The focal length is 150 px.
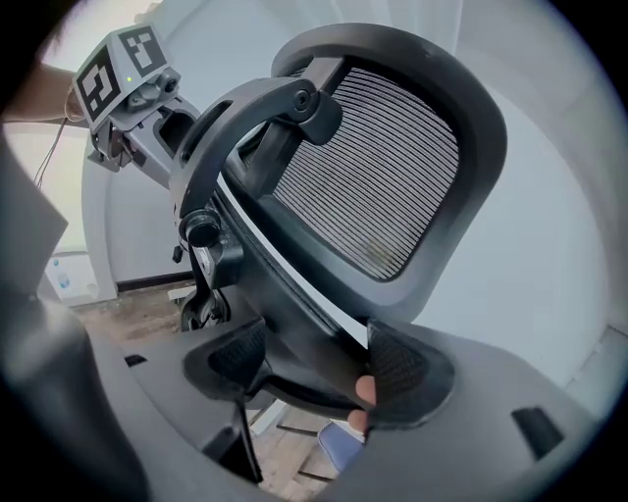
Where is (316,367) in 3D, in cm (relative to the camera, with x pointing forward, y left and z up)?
(8.8, -0.2, -8.4)

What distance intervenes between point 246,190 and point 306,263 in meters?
0.081

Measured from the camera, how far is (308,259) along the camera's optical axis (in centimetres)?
10.3

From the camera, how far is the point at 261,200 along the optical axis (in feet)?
0.380

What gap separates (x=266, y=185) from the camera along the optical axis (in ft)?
0.373

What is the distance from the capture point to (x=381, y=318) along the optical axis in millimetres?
92

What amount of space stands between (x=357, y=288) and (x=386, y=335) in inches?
1.44

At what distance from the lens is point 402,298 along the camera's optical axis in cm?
9.0

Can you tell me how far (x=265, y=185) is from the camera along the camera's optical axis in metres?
0.113

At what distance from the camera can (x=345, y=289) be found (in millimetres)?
97

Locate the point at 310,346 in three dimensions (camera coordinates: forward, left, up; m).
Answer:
(0.089, 0.002, -0.066)

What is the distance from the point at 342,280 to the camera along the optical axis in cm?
9.8

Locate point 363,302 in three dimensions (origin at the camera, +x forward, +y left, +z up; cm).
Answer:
(9.5, -3.4, -3.7)

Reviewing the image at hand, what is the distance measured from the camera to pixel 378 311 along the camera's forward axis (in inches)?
3.64
